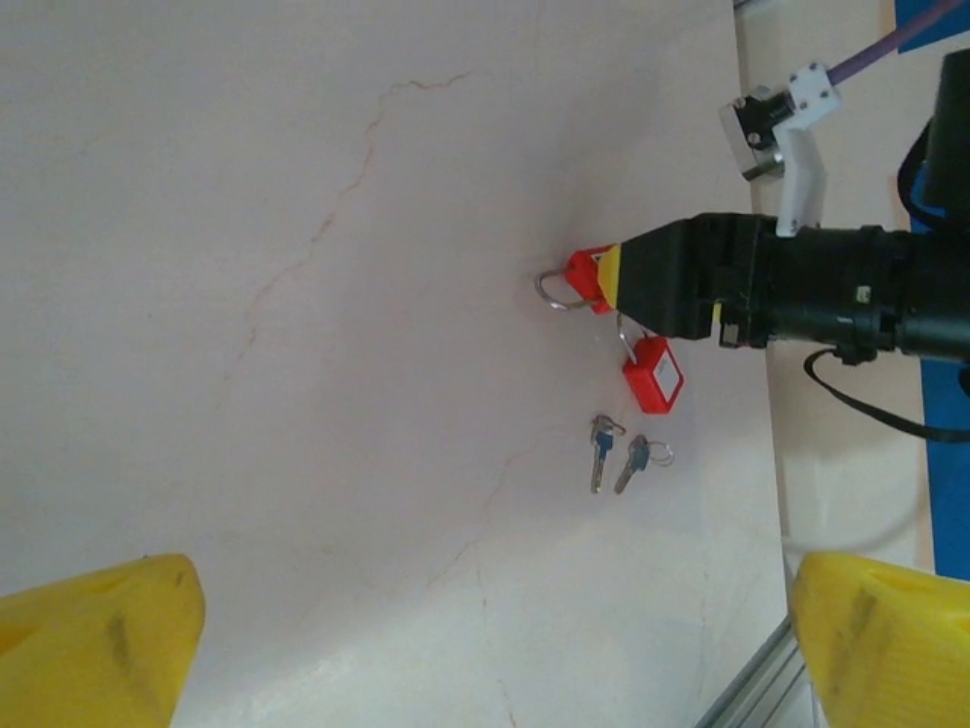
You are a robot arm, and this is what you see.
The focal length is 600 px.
Relative to the key located at (638,461), is the gripper on the left side? Write 1 for yes and 0 for no. Answer: 1
Which lateral direction increases the gripper's distance from the red boxy padlock located at (655,378)? Answer: Left
